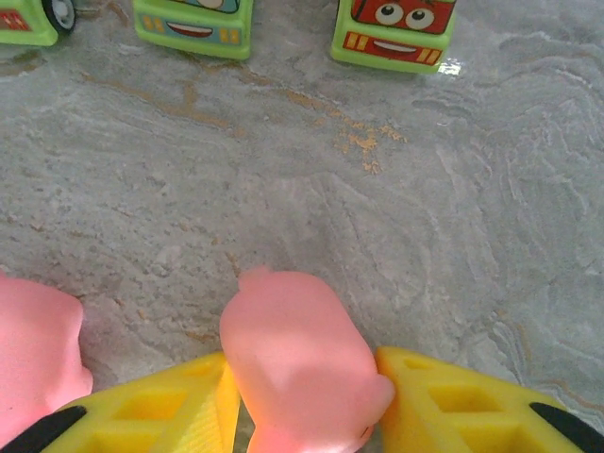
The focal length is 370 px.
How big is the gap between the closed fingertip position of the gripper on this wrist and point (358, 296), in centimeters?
2.3

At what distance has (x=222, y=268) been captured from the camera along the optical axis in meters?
0.101

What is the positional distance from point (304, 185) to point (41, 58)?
0.268 feet

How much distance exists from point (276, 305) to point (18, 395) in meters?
0.056

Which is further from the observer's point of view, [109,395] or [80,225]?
[80,225]

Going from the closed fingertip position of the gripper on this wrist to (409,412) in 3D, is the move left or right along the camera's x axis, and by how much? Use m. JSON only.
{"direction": "right", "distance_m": 0.018}

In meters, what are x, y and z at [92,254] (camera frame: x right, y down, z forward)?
(-0.058, 0.007, 0.100)

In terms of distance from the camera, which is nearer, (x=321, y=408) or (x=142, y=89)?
(x=321, y=408)

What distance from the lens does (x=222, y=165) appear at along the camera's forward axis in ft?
0.335

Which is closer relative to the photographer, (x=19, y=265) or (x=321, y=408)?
(x=321, y=408)

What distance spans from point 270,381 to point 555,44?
4.78 inches

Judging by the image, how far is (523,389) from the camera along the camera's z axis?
0.221 feet

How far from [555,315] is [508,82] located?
0.223 ft

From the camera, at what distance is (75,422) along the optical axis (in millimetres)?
60

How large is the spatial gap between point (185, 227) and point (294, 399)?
54mm

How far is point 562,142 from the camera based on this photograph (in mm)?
106

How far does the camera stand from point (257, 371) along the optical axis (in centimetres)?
7.5

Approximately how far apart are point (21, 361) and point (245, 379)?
4.7 cm

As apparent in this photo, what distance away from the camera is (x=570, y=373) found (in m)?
0.102

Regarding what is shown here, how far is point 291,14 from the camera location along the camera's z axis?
0.105 metres

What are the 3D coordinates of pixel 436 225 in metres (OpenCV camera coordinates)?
(0.037, -0.001, 0.103)

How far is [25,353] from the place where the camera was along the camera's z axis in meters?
0.076

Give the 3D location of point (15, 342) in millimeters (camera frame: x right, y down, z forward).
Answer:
(-60, 24, 76)

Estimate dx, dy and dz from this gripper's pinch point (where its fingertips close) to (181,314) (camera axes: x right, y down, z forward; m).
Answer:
(-0.034, -0.012, 0.006)
